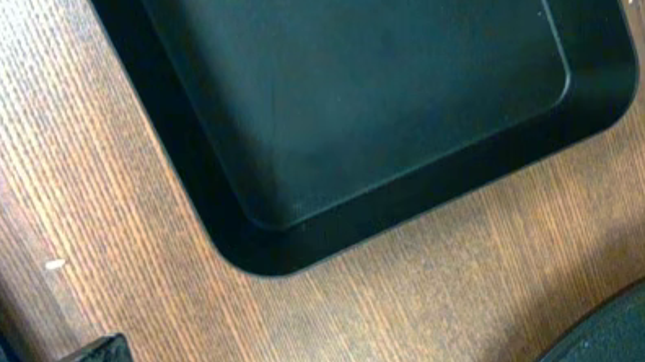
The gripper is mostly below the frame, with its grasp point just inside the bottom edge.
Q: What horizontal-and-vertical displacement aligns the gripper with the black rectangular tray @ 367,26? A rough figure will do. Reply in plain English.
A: 1cm left and 3cm up should do it.
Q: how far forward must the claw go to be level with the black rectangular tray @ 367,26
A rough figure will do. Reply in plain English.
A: Looks like 17cm.
